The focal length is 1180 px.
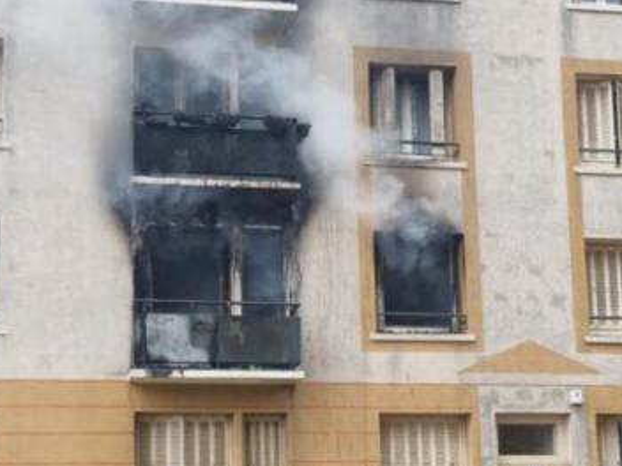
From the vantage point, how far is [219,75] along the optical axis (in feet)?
59.6

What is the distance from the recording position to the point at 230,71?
1818 cm

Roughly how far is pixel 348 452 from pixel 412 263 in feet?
10.4

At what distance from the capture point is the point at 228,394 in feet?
55.6

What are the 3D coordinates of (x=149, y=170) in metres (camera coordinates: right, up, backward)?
(-2.36, 0.91, -17.13)

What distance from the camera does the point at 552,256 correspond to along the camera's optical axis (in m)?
18.6

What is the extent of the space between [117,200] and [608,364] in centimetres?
798

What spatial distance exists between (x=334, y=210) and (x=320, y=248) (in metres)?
0.63

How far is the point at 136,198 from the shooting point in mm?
17078

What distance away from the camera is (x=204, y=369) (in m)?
16.5

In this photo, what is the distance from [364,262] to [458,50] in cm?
387

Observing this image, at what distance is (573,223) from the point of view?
18.8 meters

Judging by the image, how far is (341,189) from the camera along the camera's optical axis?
59.1ft

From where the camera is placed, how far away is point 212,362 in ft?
54.6

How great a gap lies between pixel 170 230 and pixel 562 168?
20.8 feet

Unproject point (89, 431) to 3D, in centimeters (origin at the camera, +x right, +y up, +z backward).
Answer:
(-311, -279, -1632)

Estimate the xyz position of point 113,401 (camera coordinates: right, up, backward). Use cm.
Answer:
(-279, -239, -1652)

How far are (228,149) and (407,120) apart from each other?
3.23 metres
